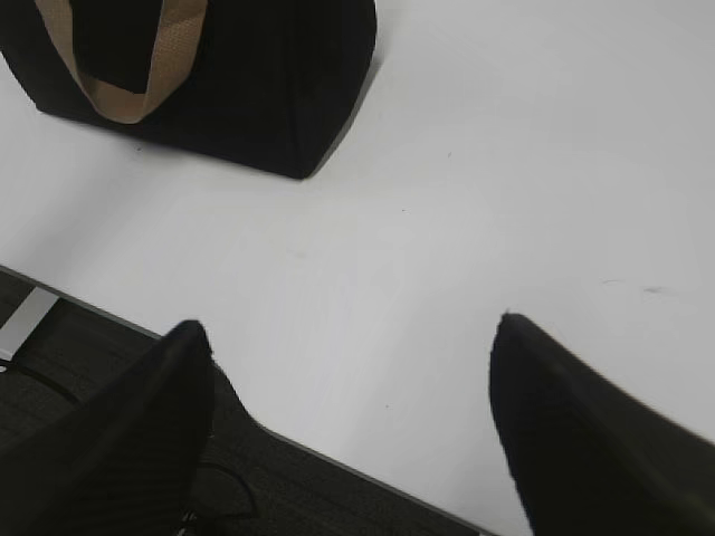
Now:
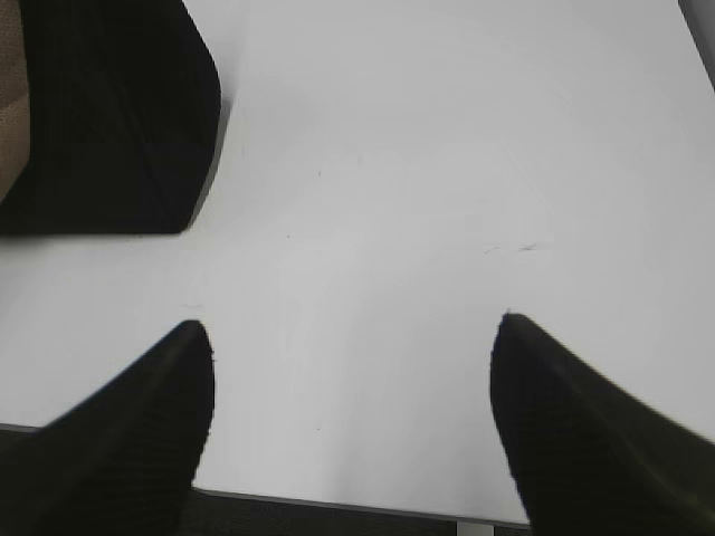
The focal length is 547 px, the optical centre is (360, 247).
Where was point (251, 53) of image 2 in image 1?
[413, 17]
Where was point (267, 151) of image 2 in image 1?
[404, 120]
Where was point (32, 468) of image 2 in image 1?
on the gripper
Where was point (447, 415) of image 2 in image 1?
hidden
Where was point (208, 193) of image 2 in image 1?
[337, 148]
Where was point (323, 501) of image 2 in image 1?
[374, 475]
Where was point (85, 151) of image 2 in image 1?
[240, 81]
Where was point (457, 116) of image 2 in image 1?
[612, 129]
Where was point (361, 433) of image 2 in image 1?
[427, 423]
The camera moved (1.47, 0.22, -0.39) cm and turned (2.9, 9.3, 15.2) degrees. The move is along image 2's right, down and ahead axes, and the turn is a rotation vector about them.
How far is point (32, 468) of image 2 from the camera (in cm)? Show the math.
Same point in image 1: it moves with the camera, so can't triangulate
Estimated depth: about 6.8 cm
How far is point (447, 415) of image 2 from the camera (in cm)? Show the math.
Same point in image 1: hidden, so can't triangulate
Estimated depth: about 32.5 cm
